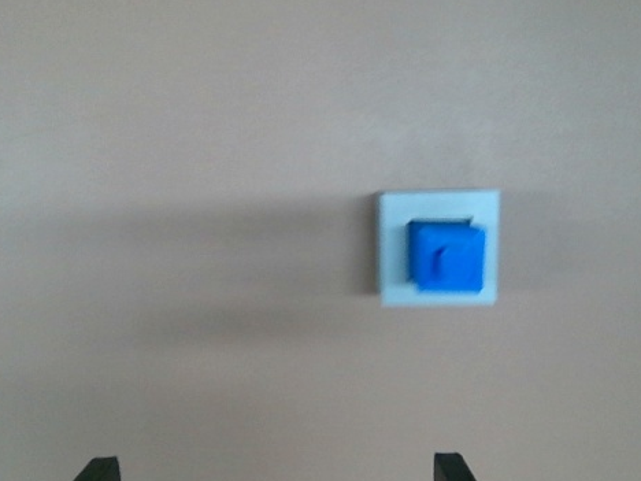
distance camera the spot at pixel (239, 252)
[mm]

511 mm

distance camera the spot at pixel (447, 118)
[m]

0.487 m

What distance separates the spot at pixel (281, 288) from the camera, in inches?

20.2 in

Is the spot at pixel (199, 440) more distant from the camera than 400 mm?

yep

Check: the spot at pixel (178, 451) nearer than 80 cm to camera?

yep

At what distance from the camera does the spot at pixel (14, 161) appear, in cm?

51.0 cm

